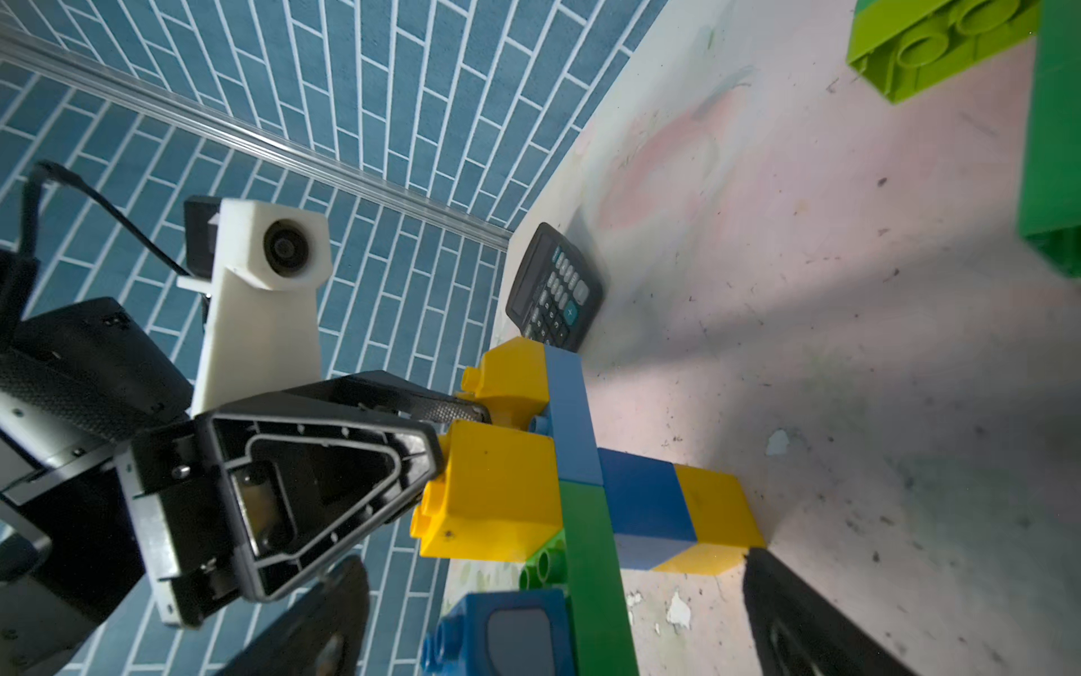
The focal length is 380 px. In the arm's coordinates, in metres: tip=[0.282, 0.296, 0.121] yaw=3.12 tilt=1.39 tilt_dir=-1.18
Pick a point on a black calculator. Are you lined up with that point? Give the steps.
Black calculator: at (553, 292)
Spot straight below the gripper: (840, 599)
Offset right in the picture ≈ -0.159 m
Offset up in the picture ≈ 0.275 m
Picture right, in the arm's axes = (cos(yaw), sin(yaw)) = (cos(3.12), sin(3.12)) = (-1.000, 0.022)
Picture up, in the arm's axes = (-sin(yaw), cos(yaw)) = (-0.022, -1.000)
Move = offset right · picture right + offset up · picture up = -0.159 · (-1.000, 0.022) + 0.275 · (-0.022, -1.000) = (0.153, -0.278) m
Target = tip + move = (0.282, 0.296) + (0.153, -0.278) = (0.435, 0.018) m
Length of the move = √(0.153² + (-0.278)²) = 0.317 m
Lined up (within 0.02 m)? 0.317 ≥ 0.02, so no
